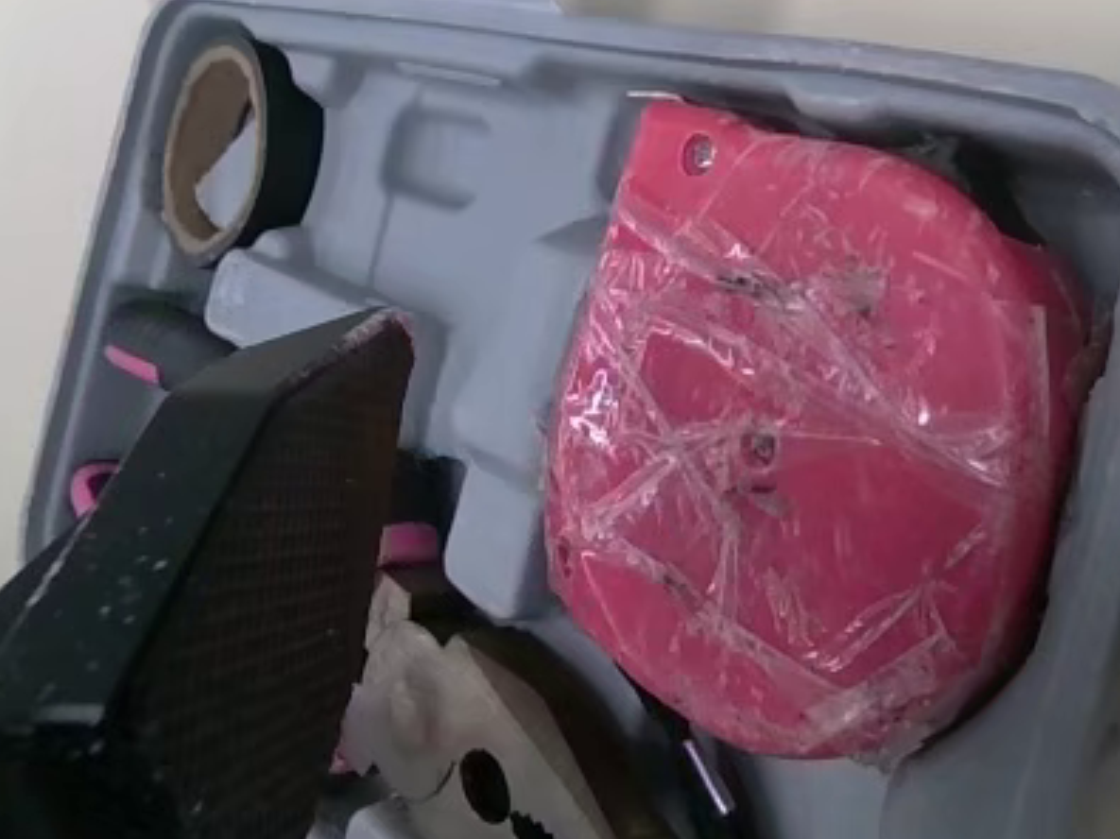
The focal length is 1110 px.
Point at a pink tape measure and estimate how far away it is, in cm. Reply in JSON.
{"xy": [798, 437], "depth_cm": 10.0}
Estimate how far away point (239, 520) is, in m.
0.066
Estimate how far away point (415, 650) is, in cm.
13.7
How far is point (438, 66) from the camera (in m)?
0.157
